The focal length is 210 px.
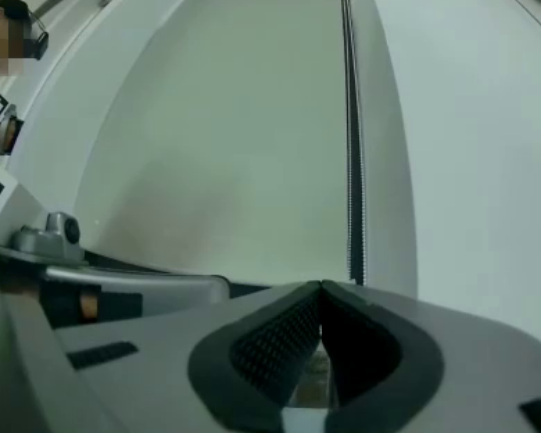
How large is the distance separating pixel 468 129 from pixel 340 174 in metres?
0.25

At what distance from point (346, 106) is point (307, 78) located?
132 millimetres

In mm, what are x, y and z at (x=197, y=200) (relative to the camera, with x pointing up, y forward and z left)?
(31, 448, 154)

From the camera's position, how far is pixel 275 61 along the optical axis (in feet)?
1.60

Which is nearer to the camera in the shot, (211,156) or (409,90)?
(409,90)

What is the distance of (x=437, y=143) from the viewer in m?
0.18

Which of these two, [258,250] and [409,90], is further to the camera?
[258,250]

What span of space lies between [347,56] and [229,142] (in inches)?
16.13

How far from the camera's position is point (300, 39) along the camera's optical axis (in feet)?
1.61

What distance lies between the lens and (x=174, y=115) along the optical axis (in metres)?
0.50

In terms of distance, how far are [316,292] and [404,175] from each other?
0.18 meters

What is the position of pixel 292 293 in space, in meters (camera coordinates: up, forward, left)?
(-0.038, 0.101, -0.009)

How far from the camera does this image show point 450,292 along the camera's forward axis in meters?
0.16

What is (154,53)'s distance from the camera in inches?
22.95

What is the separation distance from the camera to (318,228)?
39.6 cm

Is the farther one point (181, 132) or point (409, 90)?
point (181, 132)

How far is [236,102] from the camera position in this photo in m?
0.48
